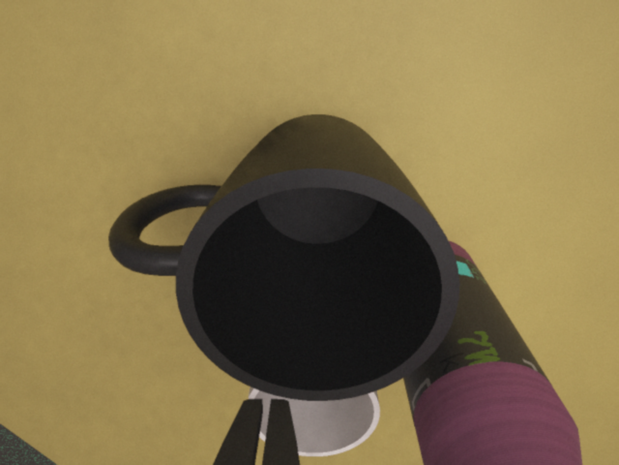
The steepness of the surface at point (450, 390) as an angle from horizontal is 90 deg.
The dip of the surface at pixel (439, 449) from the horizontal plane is 67 deg.
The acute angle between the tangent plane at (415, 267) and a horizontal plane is 87 deg.
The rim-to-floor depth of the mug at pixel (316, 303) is 9.0 cm.
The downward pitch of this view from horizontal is 62 deg.
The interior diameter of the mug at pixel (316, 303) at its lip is 7.2 cm.
